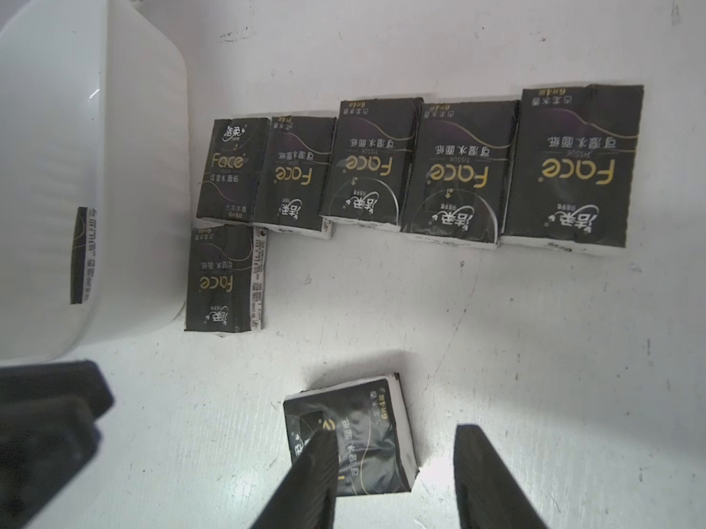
how far is the white storage box at (42, 155) off the gripper centerline, left or right in meters?
=> Left 0.295 m.
In the robot's wrist image, does the tool tip move up or down to aim at the white storage box at (42, 155)?
=> Up.
Exercise: find the lateral displacement from the fingertips to the dark lettered strip at (80, 255). [meters]
=> Left 0.198 m.
What's the depth to the white storage box at (42, 155) in meters?
=> 0.285 m.
Estimate how far from the lens the dark lettered strip at (80, 255) is. [meters]
=> 0.214 m.
